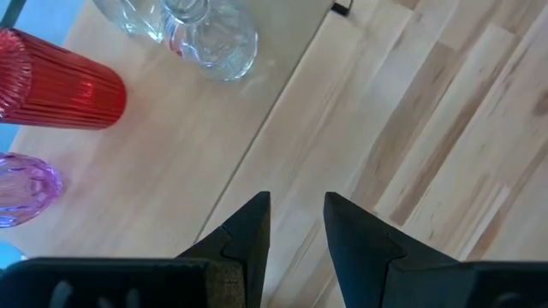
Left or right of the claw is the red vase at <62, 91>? Left
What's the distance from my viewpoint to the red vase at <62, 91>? Roughly 0.181m
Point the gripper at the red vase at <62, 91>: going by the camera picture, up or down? Up
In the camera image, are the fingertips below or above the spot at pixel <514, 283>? Above
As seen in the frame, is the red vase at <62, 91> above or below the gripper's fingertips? Above
